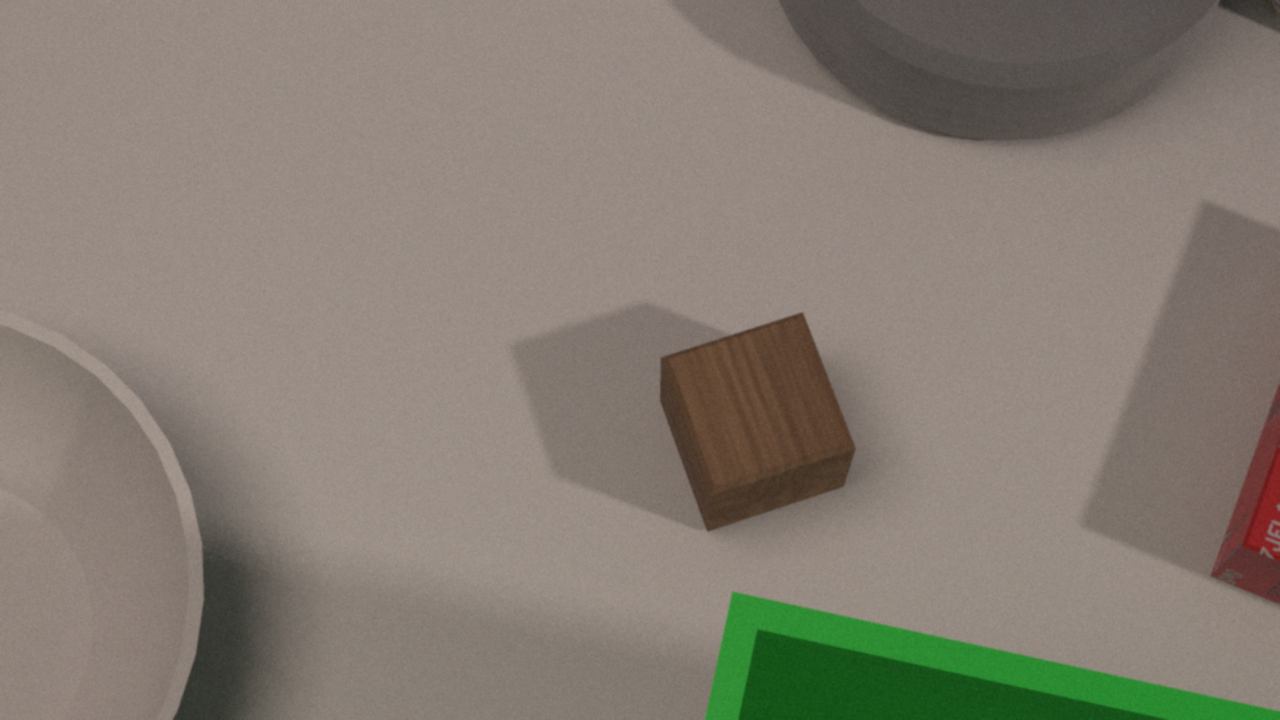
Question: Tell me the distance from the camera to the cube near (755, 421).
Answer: approximately 45.1 cm

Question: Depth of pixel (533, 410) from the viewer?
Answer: approximately 48.6 cm

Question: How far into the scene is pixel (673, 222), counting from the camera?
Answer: approximately 50.1 cm

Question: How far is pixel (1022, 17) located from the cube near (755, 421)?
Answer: approximately 11.1 cm

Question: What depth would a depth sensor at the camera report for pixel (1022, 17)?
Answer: approximately 47.9 cm

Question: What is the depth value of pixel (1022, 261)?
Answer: approximately 49.7 cm

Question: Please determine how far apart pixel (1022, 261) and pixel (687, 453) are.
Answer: approximately 9.5 cm

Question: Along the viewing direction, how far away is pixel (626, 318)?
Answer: approximately 49.3 cm

